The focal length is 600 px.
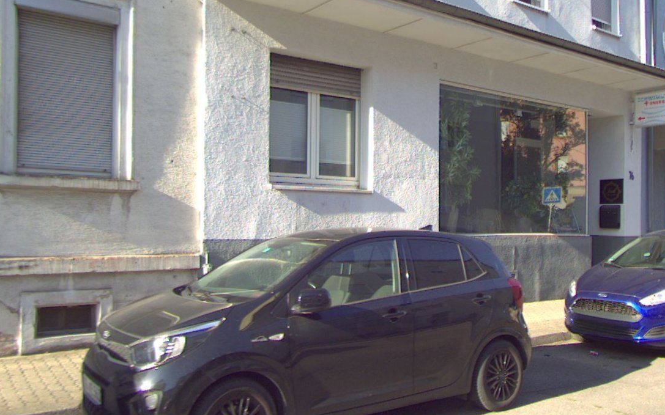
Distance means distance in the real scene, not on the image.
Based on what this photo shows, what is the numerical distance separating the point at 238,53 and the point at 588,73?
725 centimetres

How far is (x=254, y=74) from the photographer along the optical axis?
7559 mm

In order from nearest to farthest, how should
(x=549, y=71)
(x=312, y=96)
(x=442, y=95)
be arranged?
(x=312, y=96) → (x=442, y=95) → (x=549, y=71)

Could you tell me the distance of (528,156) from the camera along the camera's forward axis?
1347cm

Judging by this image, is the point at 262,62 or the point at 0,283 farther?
the point at 262,62

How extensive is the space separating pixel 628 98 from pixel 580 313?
6.80m

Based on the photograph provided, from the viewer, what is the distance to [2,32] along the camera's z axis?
607 centimetres

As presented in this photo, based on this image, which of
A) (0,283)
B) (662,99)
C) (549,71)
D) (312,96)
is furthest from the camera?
(662,99)

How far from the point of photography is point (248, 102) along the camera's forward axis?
7551mm

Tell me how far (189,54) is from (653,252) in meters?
7.08

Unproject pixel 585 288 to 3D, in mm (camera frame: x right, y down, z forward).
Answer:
(3047, 933, 7237)

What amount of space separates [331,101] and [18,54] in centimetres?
413

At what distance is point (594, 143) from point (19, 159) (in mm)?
10919

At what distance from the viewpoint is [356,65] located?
28.8 ft

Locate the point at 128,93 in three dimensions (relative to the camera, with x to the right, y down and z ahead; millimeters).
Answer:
(-2299, -1239, 6790)

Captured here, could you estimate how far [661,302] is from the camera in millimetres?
6680

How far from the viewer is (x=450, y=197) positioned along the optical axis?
32.4ft

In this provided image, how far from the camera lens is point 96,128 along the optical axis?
264 inches

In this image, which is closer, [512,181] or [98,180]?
[98,180]

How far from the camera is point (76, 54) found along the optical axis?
260 inches

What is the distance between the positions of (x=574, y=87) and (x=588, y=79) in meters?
0.51

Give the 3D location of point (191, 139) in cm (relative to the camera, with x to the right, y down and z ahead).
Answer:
(-169, -78, 718)

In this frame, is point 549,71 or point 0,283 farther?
point 549,71
